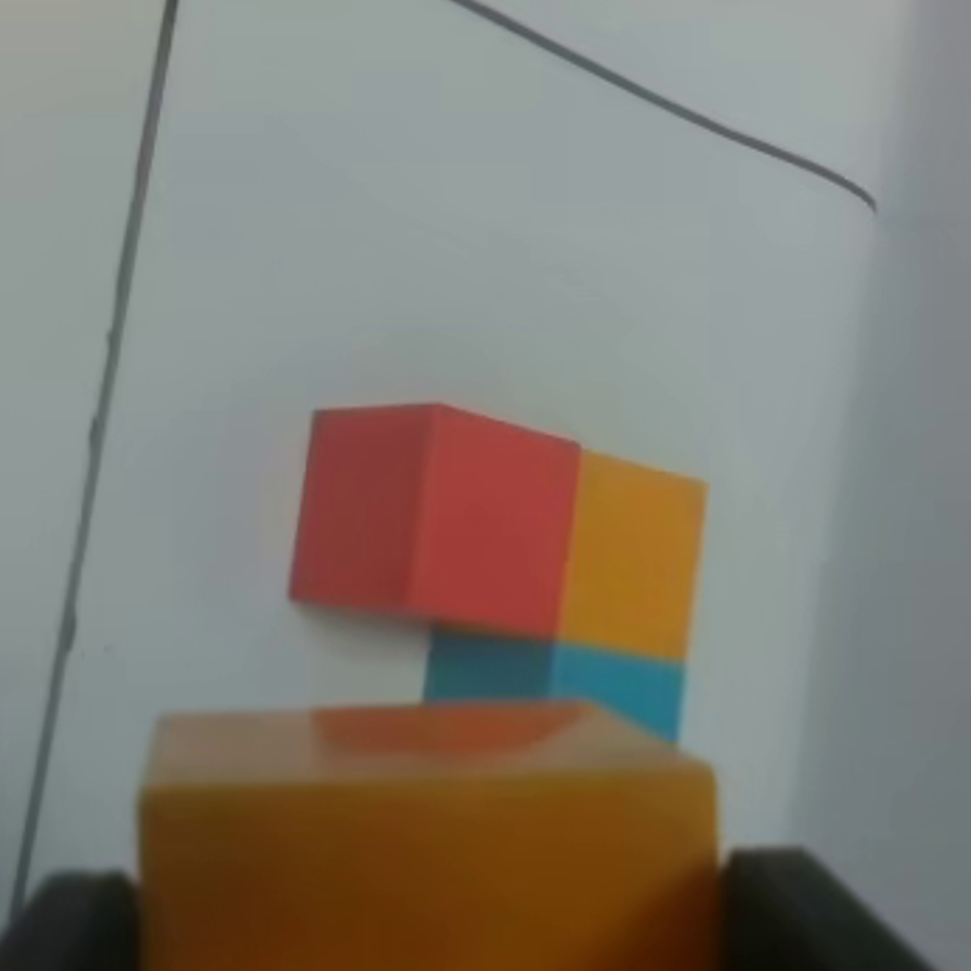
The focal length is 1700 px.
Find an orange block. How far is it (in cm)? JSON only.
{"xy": [436, 921], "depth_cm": 12.0}
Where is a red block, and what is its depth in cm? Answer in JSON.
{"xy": [436, 509], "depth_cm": 32.4}
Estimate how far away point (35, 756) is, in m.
0.318
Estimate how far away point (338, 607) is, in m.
0.359
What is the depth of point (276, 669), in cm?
35.1
